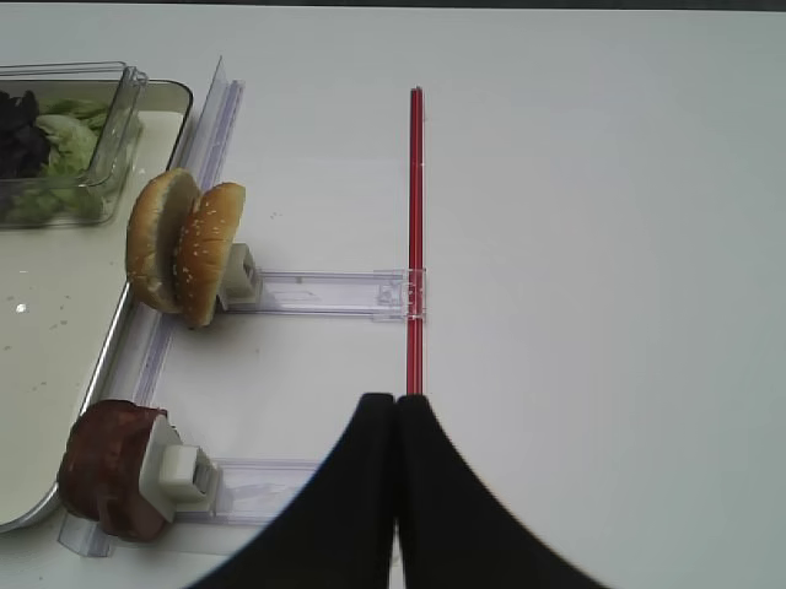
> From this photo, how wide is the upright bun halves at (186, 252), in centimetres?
3.1 centimetres
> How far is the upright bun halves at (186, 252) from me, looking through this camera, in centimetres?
33.5 centimetres
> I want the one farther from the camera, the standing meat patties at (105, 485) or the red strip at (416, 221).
The red strip
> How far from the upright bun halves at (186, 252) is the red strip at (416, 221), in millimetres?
177 millimetres
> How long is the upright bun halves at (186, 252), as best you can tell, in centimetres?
8.5 centimetres
